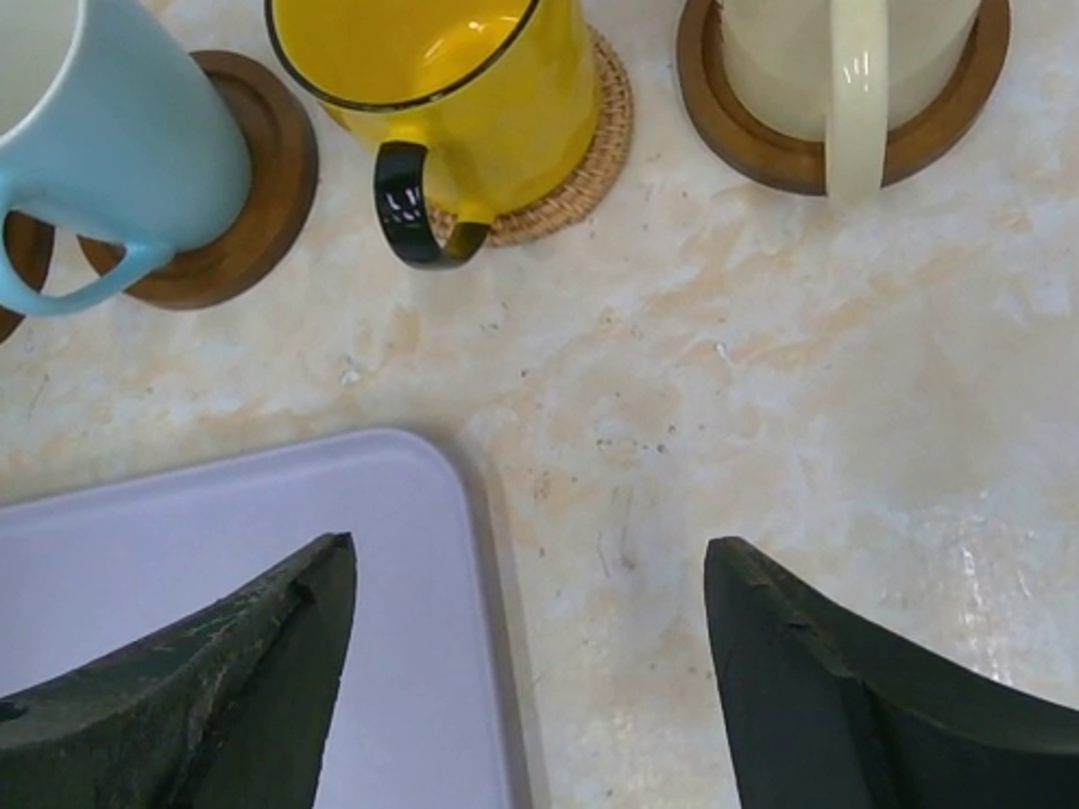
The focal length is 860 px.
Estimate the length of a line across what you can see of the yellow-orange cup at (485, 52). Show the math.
True size ~ 8.0 cm
Endpoints: (322, 105), (582, 22)
Size in pixels = sqrt((582 - 322)**2 + (105 - 22)**2) = 273 px
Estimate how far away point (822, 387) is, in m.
0.281
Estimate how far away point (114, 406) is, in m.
0.347
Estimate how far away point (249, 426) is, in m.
0.331
